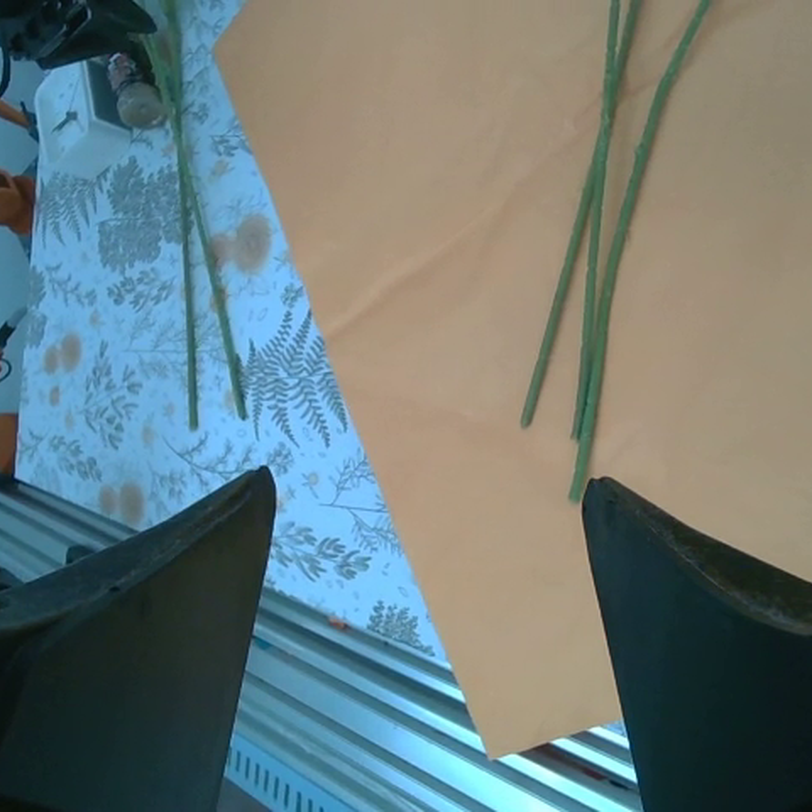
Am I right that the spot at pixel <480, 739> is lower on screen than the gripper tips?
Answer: Yes.
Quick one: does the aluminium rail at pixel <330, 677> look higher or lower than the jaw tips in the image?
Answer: Lower.
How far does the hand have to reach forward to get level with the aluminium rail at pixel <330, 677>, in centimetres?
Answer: Approximately 6.9cm.
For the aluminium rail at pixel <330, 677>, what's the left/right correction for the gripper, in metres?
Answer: Left 0.071m.
